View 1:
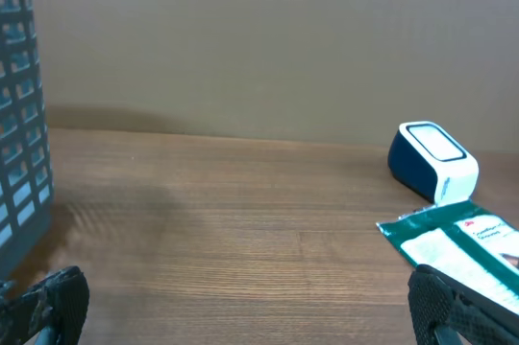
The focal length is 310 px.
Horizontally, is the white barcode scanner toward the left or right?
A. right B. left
A
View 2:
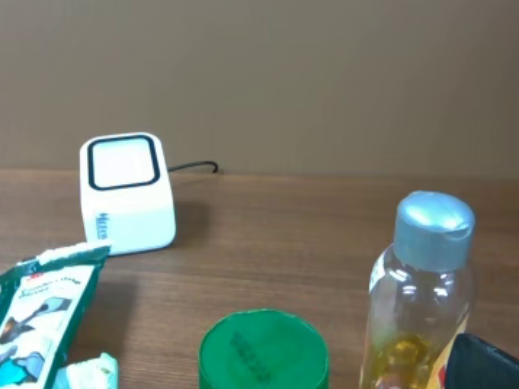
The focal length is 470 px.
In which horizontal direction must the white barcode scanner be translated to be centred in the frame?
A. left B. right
B
